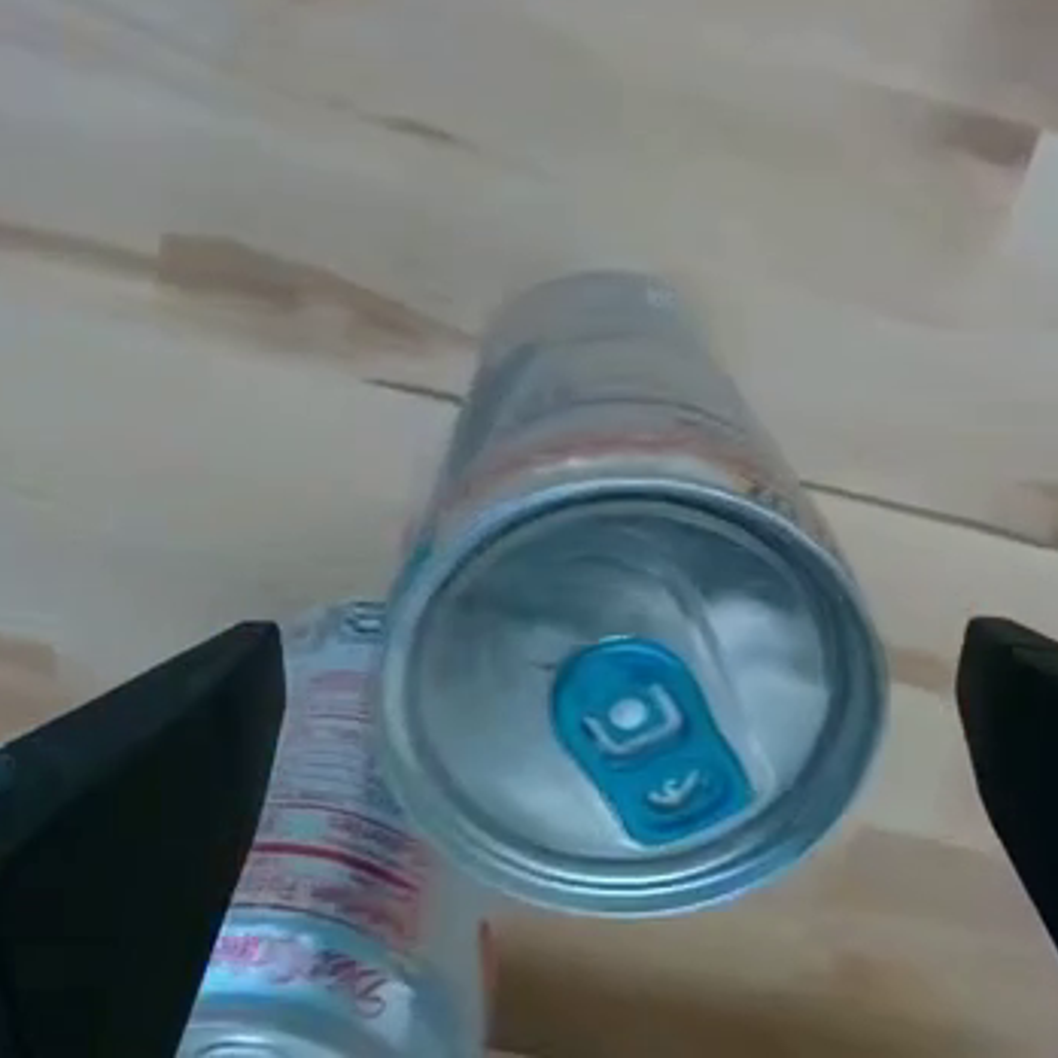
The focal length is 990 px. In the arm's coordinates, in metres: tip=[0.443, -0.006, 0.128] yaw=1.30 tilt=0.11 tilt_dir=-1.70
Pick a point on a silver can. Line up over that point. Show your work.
Silver can: pixel (633, 676)
Going straight down, the gripper lands at: (632, 679)
Error right in the image ≈ 0.000 m
Error up in the image ≈ 0.006 m
Image right, in the arm's axes = (cos(yaw), sin(yaw)) = (cos(1.30), sin(1.30)) = (0.267, 0.964)
Image up, in the arm's axes = (-sin(yaw), cos(yaw)) = (-0.964, 0.267)
Move = error right × image right + error up × image up = 0.000 × (0.267, 0.964) + 0.006 × (-0.964, 0.267) = (-0.006, 0.002) m
Target = tip + move = (0.443, -0.006) + (-0.006, 0.002) = (0.437, -0.004) m
Distance to move = √((-0.006)² + 0.002²) = 0.006 m
Lined up before the move (within 0.02 m)? 0.006 < 0.02, so yes
